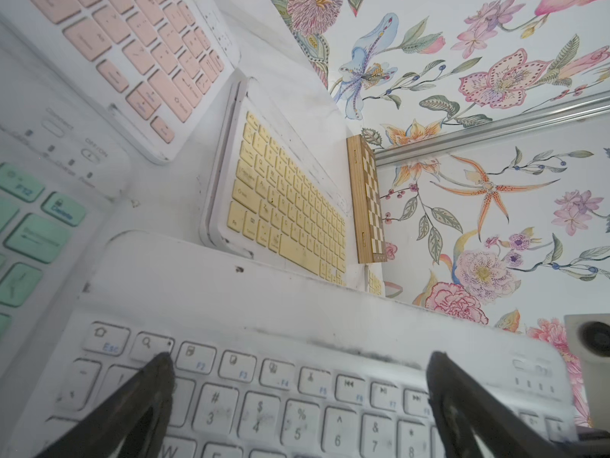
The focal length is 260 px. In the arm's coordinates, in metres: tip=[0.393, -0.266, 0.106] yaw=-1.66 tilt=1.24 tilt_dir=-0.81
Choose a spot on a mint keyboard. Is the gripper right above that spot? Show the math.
Mint keyboard: pixel (3, 207)
Spot straight below the gripper: (147, 352)
Error right in the picture ≈ -0.067 m
Error up in the picture ≈ 0.054 m
Picture right, in the arm's axes = (cos(yaw), sin(yaw)) = (cos(-1.66), sin(-1.66)) = (-0.089, -0.996)
Picture up, in the arm's axes = (-sin(yaw), cos(yaw)) = (0.996, -0.089)
Move = error right * picture right + error up * picture up = -0.067 * (-0.089, -0.996) + 0.054 * (0.996, -0.089) = (0.060, 0.062) m
New position = tip + move = (0.393, -0.266) + (0.060, 0.062) = (0.453, -0.204) m
Distance to move = sqrt(0.060^2 + 0.062^2) = 0.086 m
Lined up (within 0.02 m)? 0.086 >= 0.02, so no
